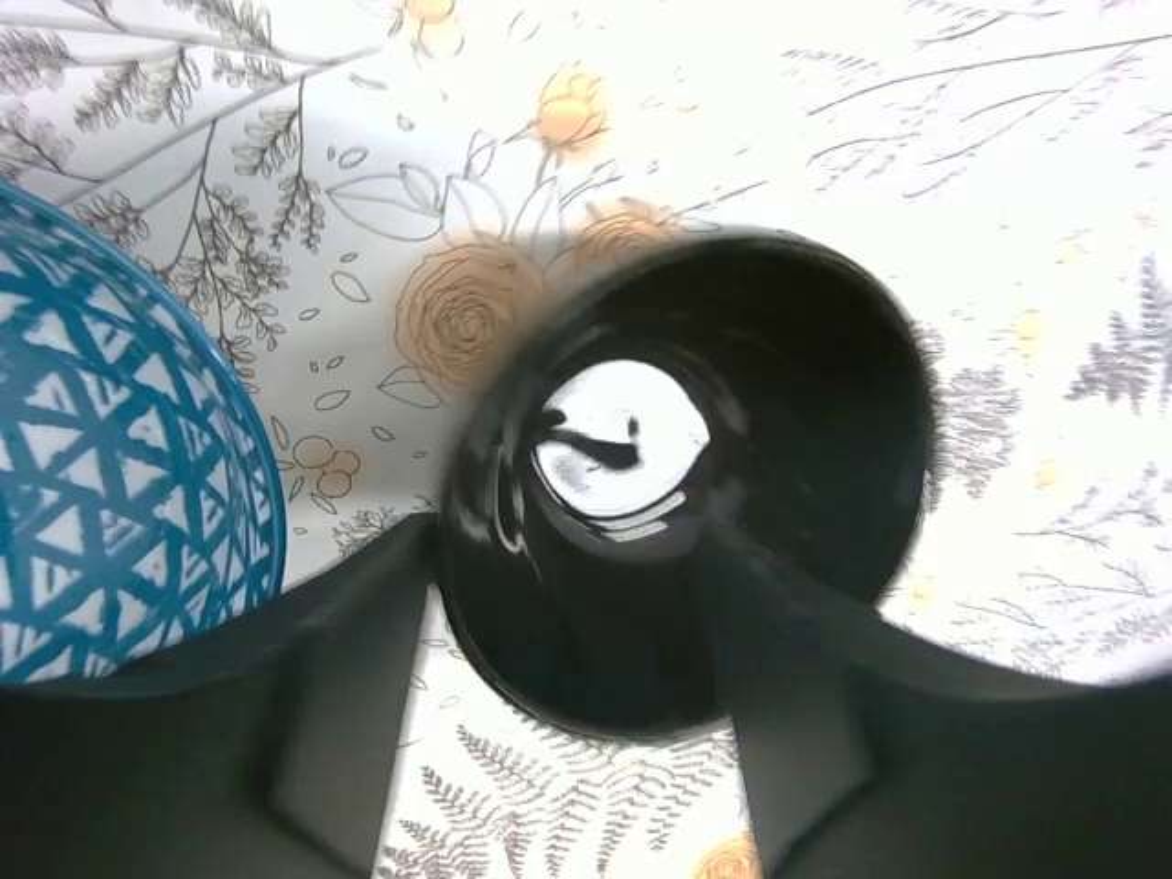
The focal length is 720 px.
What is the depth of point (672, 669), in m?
0.173
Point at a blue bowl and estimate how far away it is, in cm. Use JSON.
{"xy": [143, 508], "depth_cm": 15.7}
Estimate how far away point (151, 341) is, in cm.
13.9
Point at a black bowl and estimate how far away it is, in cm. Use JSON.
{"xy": [746, 358], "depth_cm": 17.0}
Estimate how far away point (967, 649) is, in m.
0.274
